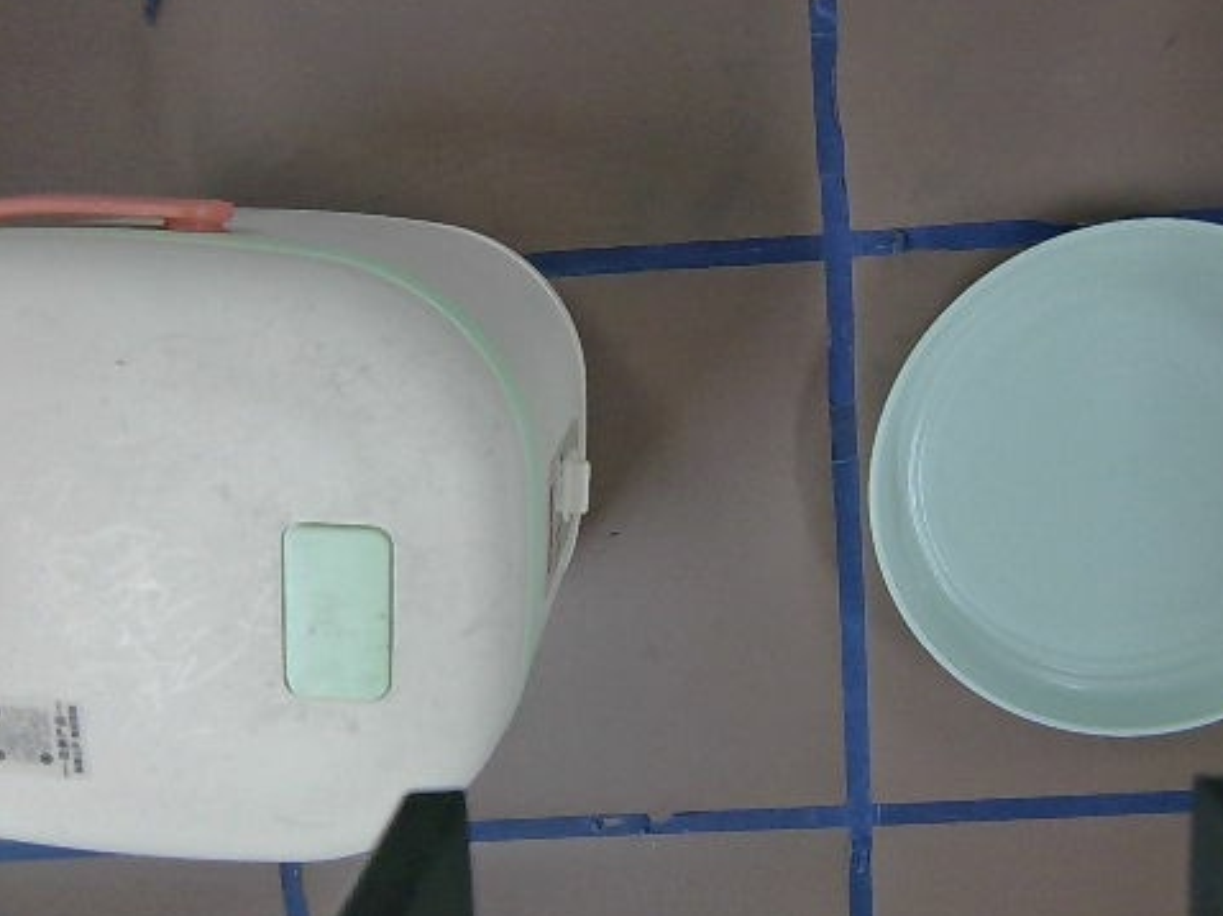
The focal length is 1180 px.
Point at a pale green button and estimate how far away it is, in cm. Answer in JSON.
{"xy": [339, 564], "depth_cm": 28.3}
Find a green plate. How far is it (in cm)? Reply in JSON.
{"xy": [1142, 456], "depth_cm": 45.4}
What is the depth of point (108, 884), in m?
0.52
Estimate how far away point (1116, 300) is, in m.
0.44
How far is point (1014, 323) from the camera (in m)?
0.44
